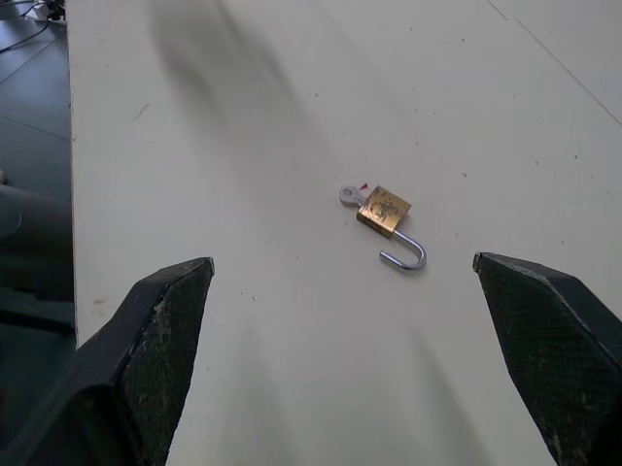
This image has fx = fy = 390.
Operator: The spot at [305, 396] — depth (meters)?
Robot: 0.165 m
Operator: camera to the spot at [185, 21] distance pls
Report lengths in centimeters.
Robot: 30.2 cm
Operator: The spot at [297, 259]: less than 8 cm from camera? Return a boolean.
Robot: false
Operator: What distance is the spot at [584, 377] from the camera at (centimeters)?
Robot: 6.3 cm
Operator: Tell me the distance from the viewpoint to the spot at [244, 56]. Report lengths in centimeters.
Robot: 28.8 cm
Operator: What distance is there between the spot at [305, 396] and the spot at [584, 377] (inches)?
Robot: 4.8 in
